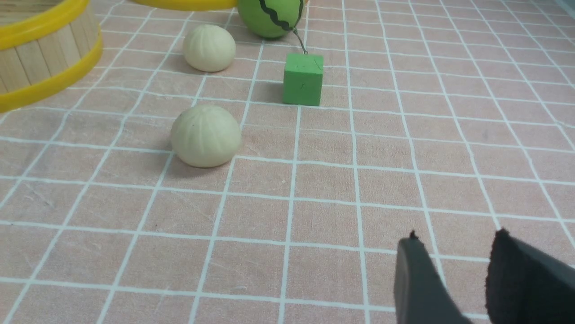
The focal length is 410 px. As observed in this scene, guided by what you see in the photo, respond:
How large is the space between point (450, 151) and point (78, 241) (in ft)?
0.97

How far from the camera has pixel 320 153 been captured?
344 mm

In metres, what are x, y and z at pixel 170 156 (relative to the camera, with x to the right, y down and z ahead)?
(-0.102, -0.011, 0.332)

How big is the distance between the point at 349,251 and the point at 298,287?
0.144ft

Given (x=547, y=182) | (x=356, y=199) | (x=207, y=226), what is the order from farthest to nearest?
(x=547, y=182), (x=356, y=199), (x=207, y=226)

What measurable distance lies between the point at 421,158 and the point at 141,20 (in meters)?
0.39

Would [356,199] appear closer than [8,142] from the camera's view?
Yes

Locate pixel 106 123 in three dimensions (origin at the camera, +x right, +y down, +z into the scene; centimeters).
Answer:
(-16.6, -4.0, 35.9)

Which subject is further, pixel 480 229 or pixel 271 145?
pixel 271 145

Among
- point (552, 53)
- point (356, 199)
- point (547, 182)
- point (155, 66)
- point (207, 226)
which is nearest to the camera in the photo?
point (207, 226)

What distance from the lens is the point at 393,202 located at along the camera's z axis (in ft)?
1.01

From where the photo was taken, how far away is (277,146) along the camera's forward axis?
1.141ft

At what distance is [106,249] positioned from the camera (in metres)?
0.26

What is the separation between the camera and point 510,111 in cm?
40.5

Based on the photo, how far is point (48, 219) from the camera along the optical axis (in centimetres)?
27.9

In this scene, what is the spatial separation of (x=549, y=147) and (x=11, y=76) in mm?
476

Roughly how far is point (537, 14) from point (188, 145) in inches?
22.05

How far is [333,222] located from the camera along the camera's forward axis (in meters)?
0.29

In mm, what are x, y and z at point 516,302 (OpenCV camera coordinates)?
(50, 30, 94)

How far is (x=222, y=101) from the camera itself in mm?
394

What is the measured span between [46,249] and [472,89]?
409 millimetres

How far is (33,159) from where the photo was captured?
1.056 ft

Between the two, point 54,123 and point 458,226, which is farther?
point 54,123
